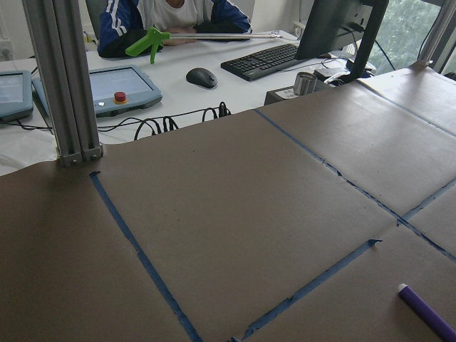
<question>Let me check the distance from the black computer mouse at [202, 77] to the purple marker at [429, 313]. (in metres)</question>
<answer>approximately 0.752 metres</answer>
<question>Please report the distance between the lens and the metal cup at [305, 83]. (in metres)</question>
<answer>approximately 0.731 metres</answer>
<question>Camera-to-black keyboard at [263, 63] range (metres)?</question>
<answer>approximately 1.027 metres</answer>
